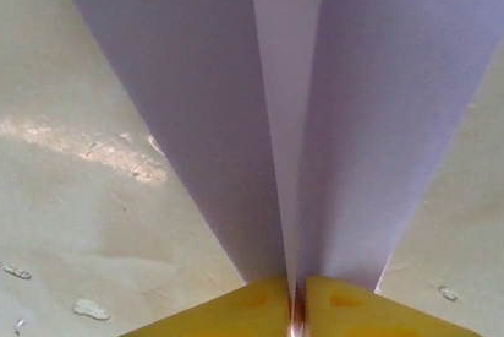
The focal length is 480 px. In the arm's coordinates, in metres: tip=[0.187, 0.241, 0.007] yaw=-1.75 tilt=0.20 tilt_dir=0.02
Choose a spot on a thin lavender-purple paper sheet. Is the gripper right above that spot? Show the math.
Thin lavender-purple paper sheet: at (151, 3)
Where the gripper would land: (300, 296)
Gap right in the picture ~ -0.024 m
Gap up in the picture ~ 0.057 m
Picture right, in the arm's axes = (cos(yaw), sin(yaw)) = (cos(-1.75), sin(-1.75)) = (-0.178, -0.984)
Picture up, in the arm's axes = (-sin(yaw), cos(yaw)) = (0.984, -0.178)
Move = gap right * picture right + gap up * picture up = -0.024 * (-0.178, -0.984) + 0.057 * (0.984, -0.178) = (0.060, 0.013) m
Target = tip + move = (0.187, 0.241) + (0.060, 0.013) = (0.247, 0.254) m
Distance to move = sqrt(0.060**2 + 0.013**2) = 0.061 m
Lined up (within 0.02 m)? 0.061 >= 0.02, so no
